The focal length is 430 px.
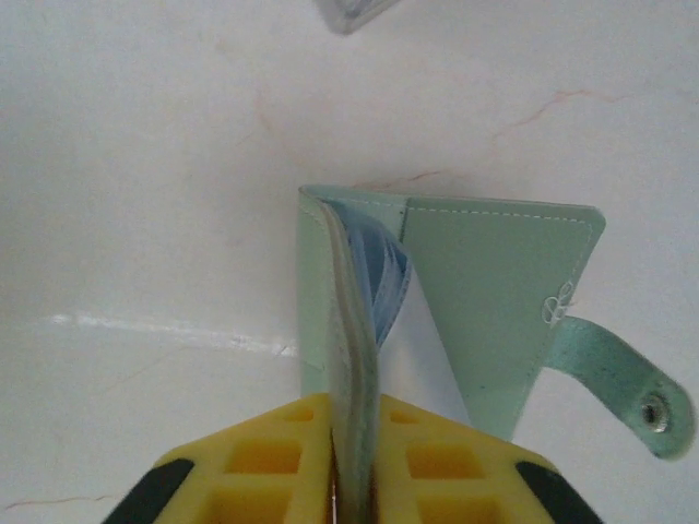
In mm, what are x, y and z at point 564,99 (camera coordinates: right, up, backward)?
(80, 60, -156)

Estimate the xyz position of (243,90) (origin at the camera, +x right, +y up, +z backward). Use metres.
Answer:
(-0.035, 0.057, -0.142)

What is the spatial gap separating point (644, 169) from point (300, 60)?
0.139 m

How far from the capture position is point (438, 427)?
0.075 m

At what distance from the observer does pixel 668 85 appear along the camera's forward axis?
6.30 inches

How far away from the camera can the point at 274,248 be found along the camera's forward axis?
0.158 meters

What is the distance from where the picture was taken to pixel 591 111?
0.159m

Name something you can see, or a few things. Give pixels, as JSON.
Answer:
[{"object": "sage-green card holder", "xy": [496, 285]}]

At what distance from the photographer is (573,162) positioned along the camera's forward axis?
16.4 cm

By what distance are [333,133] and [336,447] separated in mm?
109

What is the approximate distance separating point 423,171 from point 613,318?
109 millimetres

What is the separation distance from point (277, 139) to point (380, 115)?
0.037 m

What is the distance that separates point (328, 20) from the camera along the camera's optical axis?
0.139m

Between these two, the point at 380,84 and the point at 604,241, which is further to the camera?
the point at 604,241

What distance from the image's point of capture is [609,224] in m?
0.173

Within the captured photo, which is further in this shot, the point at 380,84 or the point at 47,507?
the point at 47,507

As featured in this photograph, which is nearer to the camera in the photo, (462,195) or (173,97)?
(173,97)

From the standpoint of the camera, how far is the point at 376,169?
0.508 feet
